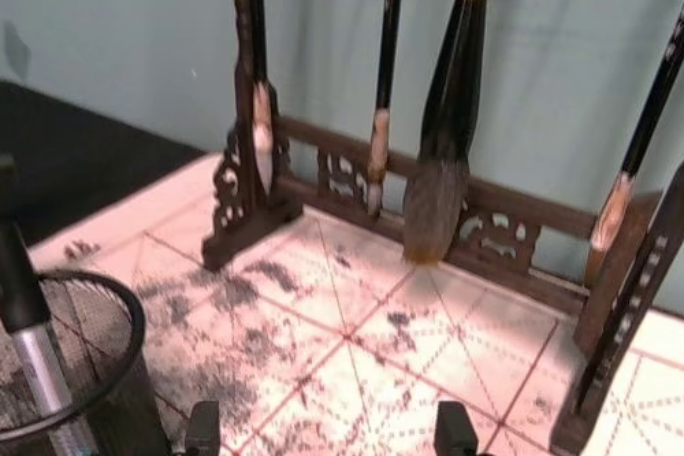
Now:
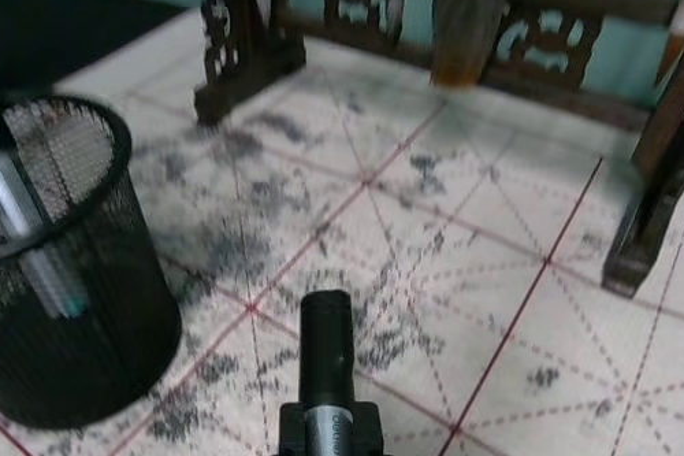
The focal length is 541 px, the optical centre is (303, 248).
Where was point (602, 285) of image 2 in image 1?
[549, 450]
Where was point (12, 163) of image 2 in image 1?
[46, 333]
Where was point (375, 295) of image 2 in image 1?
[346, 448]
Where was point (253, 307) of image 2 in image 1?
[238, 454]
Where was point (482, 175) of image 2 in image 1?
[450, 335]
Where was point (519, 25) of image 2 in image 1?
[475, 219]
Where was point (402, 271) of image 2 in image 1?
[372, 426]
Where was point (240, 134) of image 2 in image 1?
[239, 281]
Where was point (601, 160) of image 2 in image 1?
[556, 325]
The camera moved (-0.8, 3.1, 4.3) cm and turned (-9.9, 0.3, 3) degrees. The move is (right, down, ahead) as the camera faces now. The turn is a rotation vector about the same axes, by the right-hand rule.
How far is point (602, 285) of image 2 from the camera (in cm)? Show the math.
In image 1: (549, 450)
Lens distortion: small
Without the rotation = (549, 450) rotated by (9.9, -0.3, -3) degrees = (542, 337)
Shift in x = 542 - 602 = -60 px
Pixels from centre = 542 - 303 = 239 px
Depth = (focal length · move right - pixels from centre · move ahead) / shift = (541 · (-0.8) - 239 · 4.3) / (-60) = (-432.8 - 1027.7) / (-60) = -1460.5 / (-60) = 24.3 cm
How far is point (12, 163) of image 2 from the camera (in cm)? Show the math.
In image 1: (46, 333)
Lens distortion: small
Without the rotation = (46, 333) rotated by (9.9, -0.3, -3) degrees = (48, 252)
Shift in y = 252 - 163 = 89 px
Pixels from centre = 252 - 248 = 4 px
Depth = (focal length · move down - pixels from centre · move ahead) / shift = (541 · 3.1 - 4 · 4.3) / 89 = (1677.1 - 17.2) / 89 = 1659.9 / 89 = 18.7 cm
